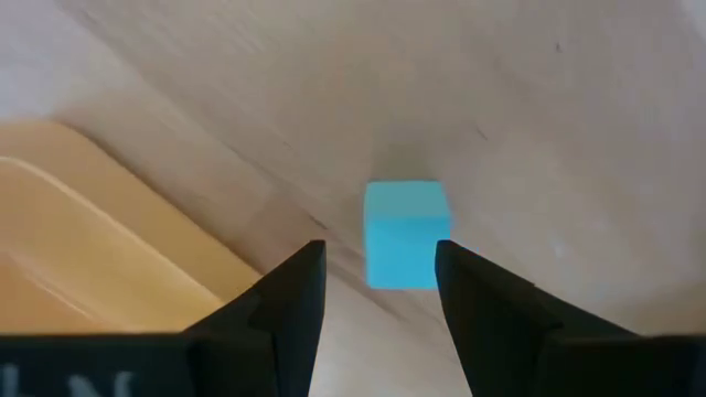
Is the yellow tray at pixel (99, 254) right of the gripper or left of it?
Left.

For this frame, decide whether the end effector is aligned with the pale teal cube to within 2 centimeters. (Y/N)
Y.

Measured only along the gripper's pointing direction, how far away from the fingertips is the yellow tray? Use centimeters. Roughly is fine.
5 centimeters.

